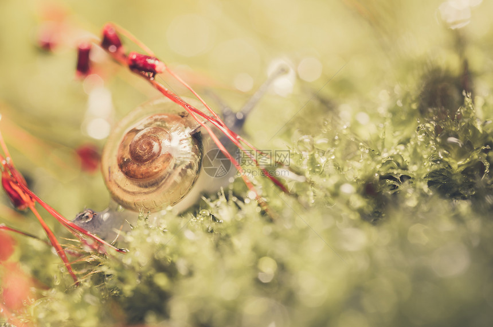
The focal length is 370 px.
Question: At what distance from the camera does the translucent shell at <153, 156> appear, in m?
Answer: About 0.028 meters

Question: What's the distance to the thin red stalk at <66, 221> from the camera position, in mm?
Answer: About 31 millimeters

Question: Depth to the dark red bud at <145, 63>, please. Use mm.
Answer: About 32 millimeters

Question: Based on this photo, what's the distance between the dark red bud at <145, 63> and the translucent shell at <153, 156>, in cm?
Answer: About 0.9 centimeters

